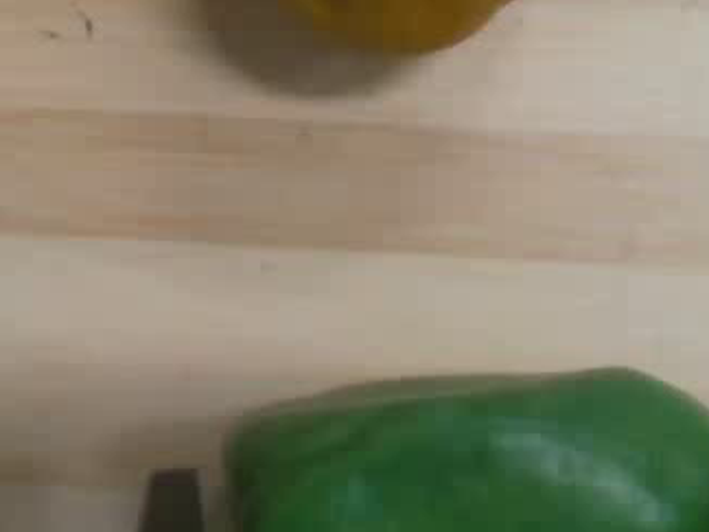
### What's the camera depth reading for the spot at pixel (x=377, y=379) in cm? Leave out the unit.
25.1

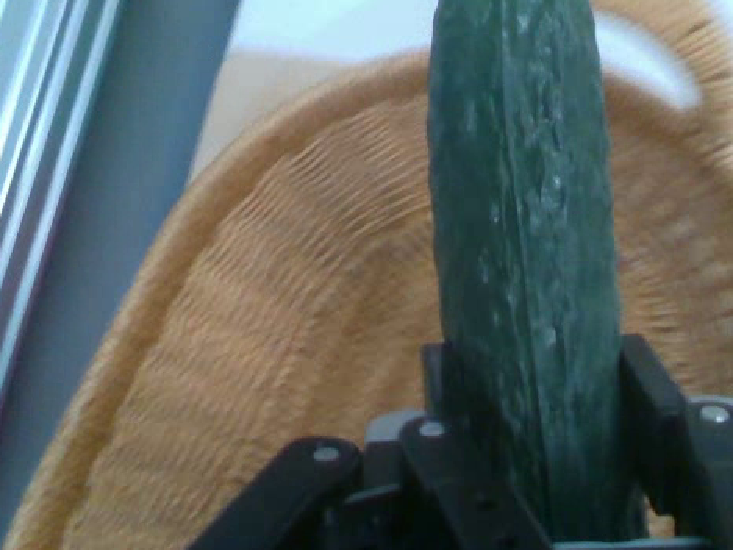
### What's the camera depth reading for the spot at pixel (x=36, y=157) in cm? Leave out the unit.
57.6

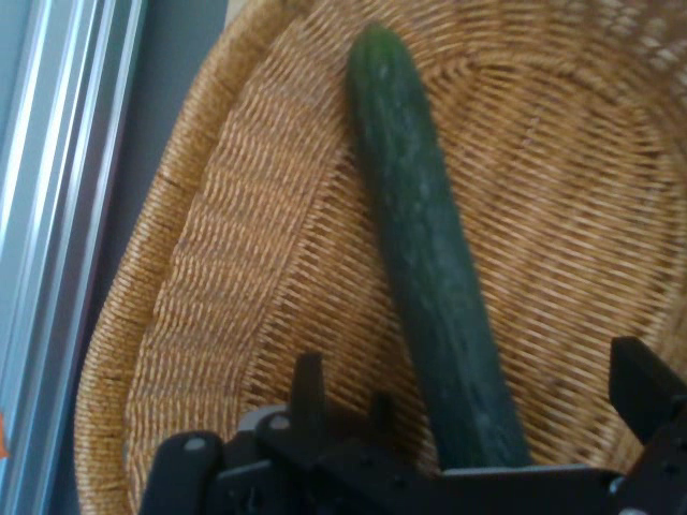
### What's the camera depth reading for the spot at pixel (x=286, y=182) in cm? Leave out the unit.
32.3

